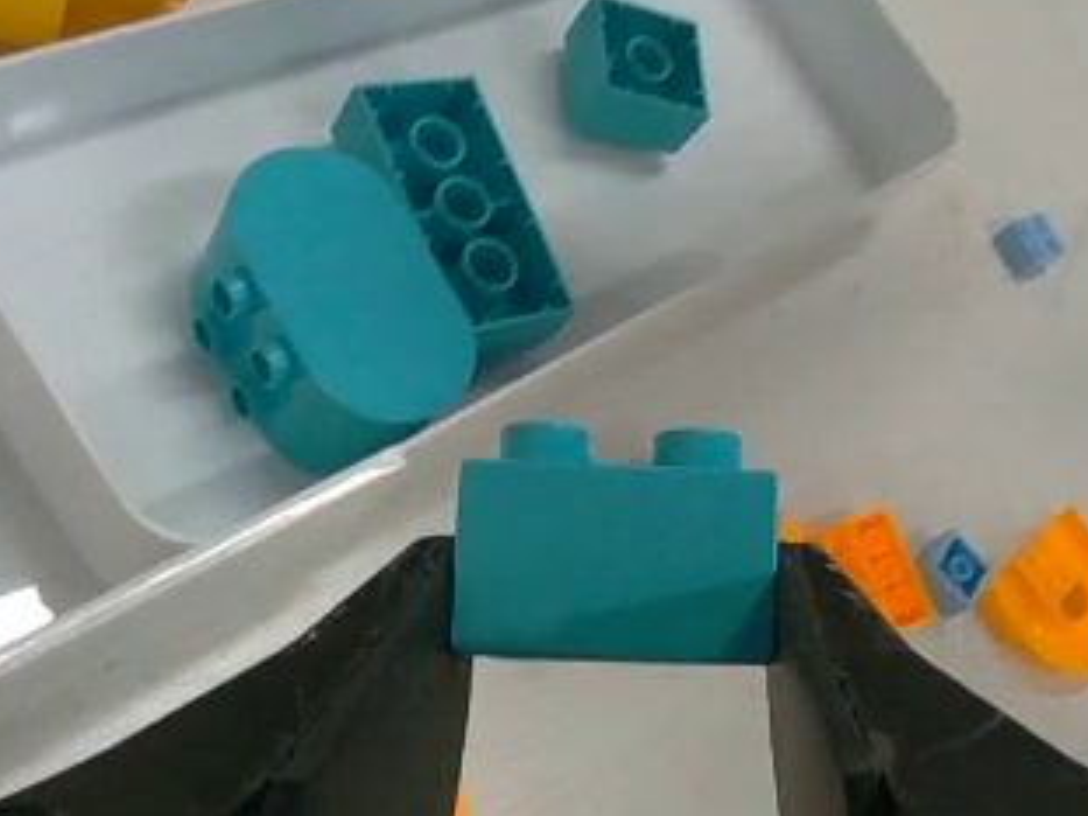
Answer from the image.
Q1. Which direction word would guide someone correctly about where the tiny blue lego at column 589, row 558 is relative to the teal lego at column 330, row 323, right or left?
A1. right

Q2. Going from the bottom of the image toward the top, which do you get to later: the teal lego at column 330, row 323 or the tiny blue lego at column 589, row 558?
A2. the teal lego

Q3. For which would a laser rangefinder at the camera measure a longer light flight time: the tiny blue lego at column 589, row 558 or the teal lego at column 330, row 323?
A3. the teal lego

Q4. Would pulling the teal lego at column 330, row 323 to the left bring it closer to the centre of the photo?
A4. no

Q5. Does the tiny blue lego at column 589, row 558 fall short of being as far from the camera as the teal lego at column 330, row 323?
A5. yes

